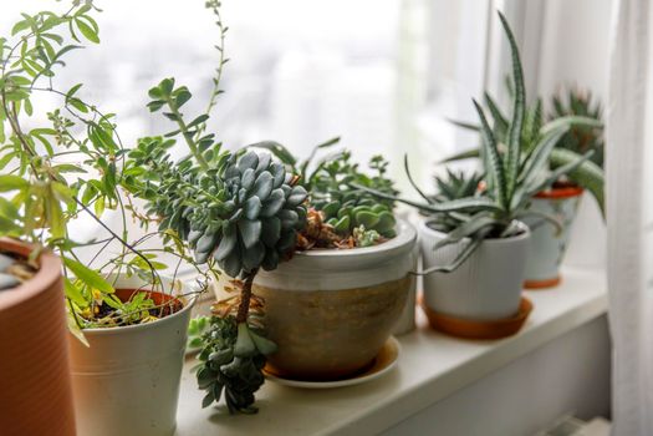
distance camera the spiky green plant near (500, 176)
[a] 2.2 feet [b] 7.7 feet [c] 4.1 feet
[c] 4.1 feet
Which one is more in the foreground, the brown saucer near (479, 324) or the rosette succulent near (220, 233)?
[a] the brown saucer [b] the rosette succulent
[b] the rosette succulent
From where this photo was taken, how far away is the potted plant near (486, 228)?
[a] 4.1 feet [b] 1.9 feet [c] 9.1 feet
[a] 4.1 feet
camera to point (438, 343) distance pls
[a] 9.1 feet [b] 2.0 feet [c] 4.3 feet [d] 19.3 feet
[c] 4.3 feet
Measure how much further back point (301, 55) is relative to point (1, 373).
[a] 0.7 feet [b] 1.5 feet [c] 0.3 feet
[b] 1.5 feet
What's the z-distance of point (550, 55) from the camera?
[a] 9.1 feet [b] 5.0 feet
[b] 5.0 feet
